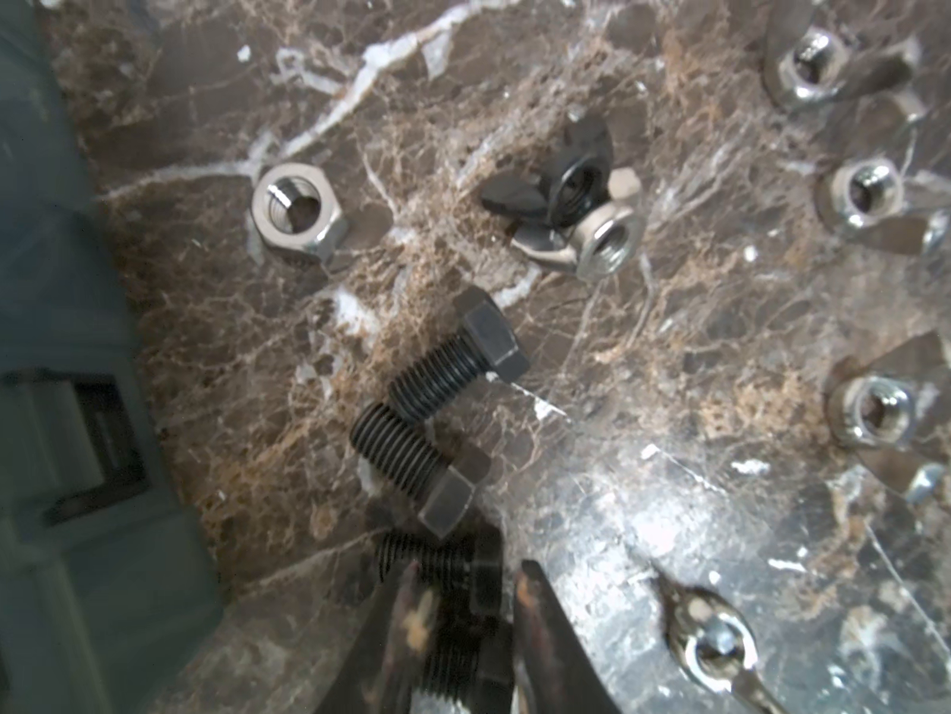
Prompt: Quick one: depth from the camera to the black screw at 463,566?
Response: 9.8 centimeters

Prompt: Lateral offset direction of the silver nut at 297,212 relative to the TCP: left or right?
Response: Left

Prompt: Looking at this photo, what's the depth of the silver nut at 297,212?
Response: 10.7 centimeters

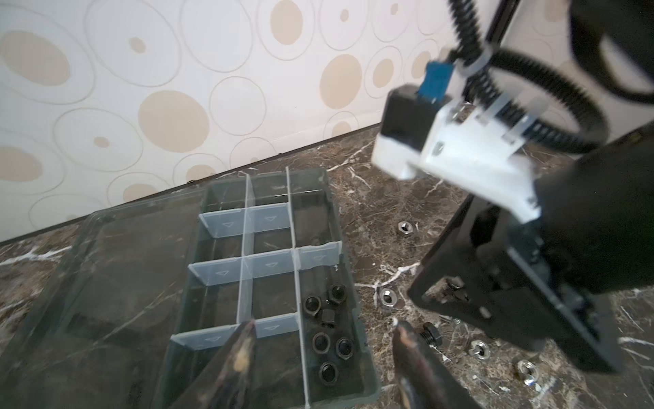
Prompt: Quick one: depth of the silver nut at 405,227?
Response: 37.1 centimeters

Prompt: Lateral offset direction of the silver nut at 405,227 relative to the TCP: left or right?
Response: Right

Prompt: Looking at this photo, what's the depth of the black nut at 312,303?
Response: 29.1 centimeters

